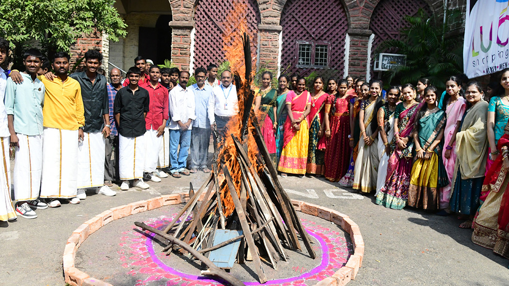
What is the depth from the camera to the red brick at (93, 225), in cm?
463.5
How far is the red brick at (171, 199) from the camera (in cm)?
582.8
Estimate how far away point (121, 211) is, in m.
5.15
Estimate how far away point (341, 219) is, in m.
5.25
